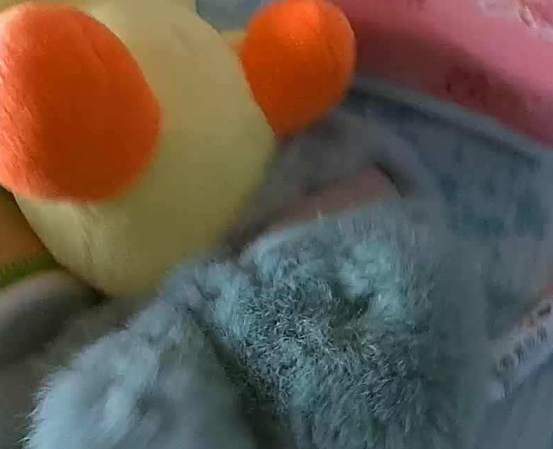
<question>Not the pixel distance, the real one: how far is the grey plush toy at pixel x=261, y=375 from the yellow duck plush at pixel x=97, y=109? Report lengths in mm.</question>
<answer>57</answer>
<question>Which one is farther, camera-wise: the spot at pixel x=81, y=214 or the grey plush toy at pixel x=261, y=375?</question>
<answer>spot at pixel x=81, y=214</answer>
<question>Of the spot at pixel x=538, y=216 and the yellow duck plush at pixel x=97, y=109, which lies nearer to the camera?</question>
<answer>yellow duck plush at pixel x=97, y=109</answer>
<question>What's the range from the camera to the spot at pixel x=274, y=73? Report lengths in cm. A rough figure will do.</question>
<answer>12</answer>
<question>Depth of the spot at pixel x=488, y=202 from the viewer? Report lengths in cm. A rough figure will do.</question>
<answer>16</answer>
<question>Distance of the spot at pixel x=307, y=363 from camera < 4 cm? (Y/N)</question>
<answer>N</answer>
